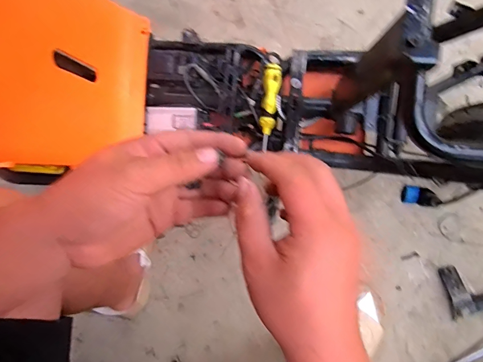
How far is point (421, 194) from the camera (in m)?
0.525
